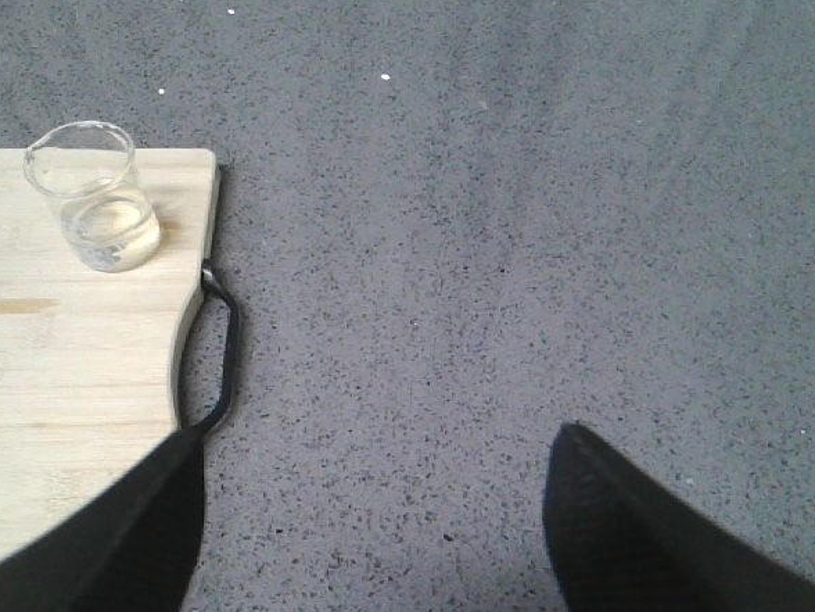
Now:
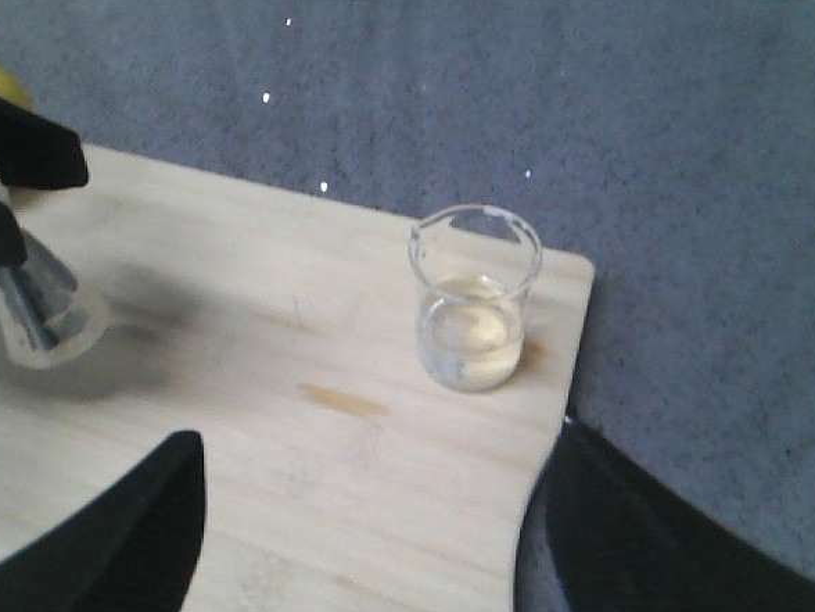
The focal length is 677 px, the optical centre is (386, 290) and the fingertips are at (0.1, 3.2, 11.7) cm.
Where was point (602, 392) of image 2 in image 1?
[237, 246]
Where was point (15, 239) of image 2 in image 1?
out of view
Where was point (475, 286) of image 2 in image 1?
[102, 189]
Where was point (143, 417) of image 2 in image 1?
out of view
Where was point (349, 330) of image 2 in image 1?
[12, 251]
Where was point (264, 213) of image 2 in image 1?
out of view
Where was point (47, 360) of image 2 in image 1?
out of view
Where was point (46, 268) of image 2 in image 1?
out of view
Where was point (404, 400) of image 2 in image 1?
[69, 290]
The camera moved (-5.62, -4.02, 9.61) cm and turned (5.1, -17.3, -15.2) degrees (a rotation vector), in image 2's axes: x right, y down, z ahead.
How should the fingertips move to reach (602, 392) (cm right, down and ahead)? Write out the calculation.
In image 1: (237, 246)
Lens distortion: small
With the camera's turn undone = (237, 246) rotated by (-5.1, 17.3, 15.2) degrees = (450, 296)
Parallax in x = 450 - 602 = -152 px
Pixels from centre = 450 - 386 = 64 px
Depth = (focal length * move right - pixels from centre * move ahead) / parallax = (677 * (-5.62) - 64 * 9.61) / (-152) = (-3804.74 - 615.04) / (-152) = -4419.78 / (-152) = 29.1 cm
Right of the camera = (x - centre x) * depth / focal length = (602 - 386) * 29.1 / 677 = 9.3 cm
Down from the camera = (y - centre y) * depth / focal length = (392 - 290) * 29.1 / 677 = 4.4 cm
From the fingertips = (right, down, depth) - fingertips = (9.3, 4.4, 29.1) - (0.1, 3.2, 11.7) = (9.2, 1.2, 17.4) cm
Would the fingertips close on that exact spot? no
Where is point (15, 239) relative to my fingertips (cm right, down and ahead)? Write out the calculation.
In image 1: out of view, so can't triangulate
Estimated depth ~ 19.9 cm
Right of the camera = (x - centre x) * depth / focal length = (15 - 386) * 19.9 / 677 = -10.9 cm
Down from the camera = (y - centre y) * depth / focal length = (239 - 290) * 19.9 / 677 = -1.5 cm
From the fingertips = (right, down, depth) - fingertips = (-10.9, -1.5, 19.9) - (0.1, 3.2, 11.7) = (-11.0, -4.7, 8.2) cm
Would the fingertips close on that exact spot? no
